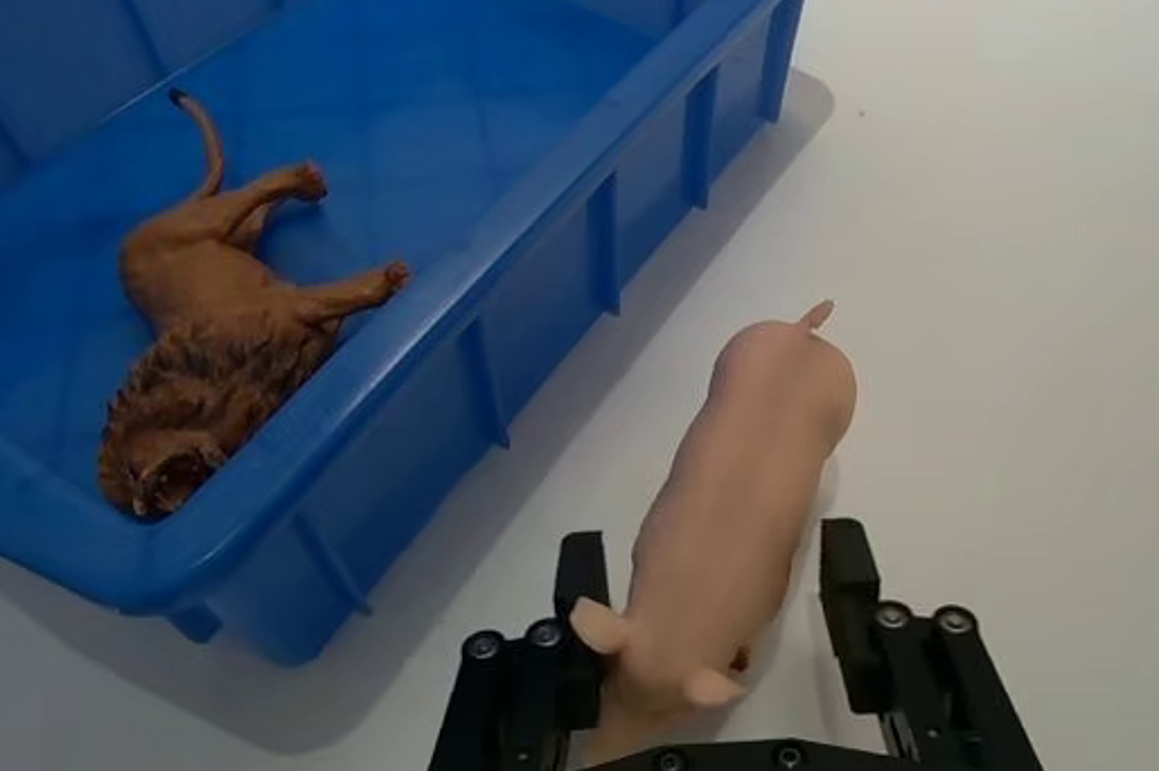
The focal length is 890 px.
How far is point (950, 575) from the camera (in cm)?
20.4
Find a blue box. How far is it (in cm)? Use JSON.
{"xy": [515, 5], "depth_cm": 31.0}
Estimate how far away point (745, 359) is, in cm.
17.5
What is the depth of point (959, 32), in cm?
33.7
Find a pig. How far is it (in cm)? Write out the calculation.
Pixel: (724, 528)
Opposite edges: (653, 508), (791, 570)
Span in pixels = √((791 − 653)² + (570 − 508)²) = 151 px
True span ≈ 2.8 cm
Distance from the camera = focal length × true span / span in pixels = 890 × 2.8 / 151 = 16.5 cm
